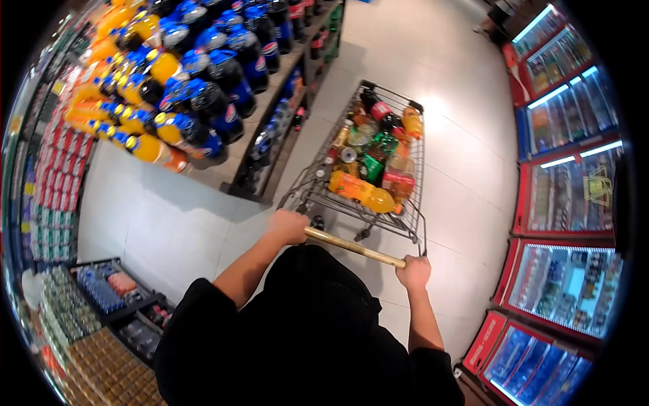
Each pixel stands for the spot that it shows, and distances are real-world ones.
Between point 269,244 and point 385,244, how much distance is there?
4.329ft

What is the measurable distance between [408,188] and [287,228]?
0.51 meters

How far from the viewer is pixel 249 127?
0.71 meters

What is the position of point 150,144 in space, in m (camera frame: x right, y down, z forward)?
(-0.559, -0.217, 0.525)

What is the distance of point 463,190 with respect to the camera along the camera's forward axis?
2352 mm

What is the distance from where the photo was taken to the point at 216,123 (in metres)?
0.56

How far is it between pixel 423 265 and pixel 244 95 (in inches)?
30.95

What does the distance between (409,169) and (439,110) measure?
5.612 ft

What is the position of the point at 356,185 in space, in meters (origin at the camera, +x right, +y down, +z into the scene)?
(0.156, -0.079, 0.734)

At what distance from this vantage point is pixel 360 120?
35.98 inches

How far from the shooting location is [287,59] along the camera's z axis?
72.5cm

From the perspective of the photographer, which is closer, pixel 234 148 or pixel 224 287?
pixel 224 287

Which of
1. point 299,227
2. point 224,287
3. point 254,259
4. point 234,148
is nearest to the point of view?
point 224,287

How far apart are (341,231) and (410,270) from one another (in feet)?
3.30

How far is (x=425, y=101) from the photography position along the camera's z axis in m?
1.79

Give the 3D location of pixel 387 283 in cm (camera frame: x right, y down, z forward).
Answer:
(57.3, 58.9, 145.1)

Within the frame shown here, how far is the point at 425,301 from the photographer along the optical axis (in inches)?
19.68

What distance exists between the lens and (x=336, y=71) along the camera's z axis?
1633 mm

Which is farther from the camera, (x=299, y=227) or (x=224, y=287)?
(x=299, y=227)

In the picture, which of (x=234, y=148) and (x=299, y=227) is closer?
(x=299, y=227)

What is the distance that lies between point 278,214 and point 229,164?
1.048 ft

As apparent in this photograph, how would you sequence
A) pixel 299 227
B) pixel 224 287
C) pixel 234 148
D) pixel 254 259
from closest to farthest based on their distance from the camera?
pixel 224 287
pixel 254 259
pixel 299 227
pixel 234 148

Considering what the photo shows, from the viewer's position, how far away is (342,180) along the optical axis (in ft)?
2.44
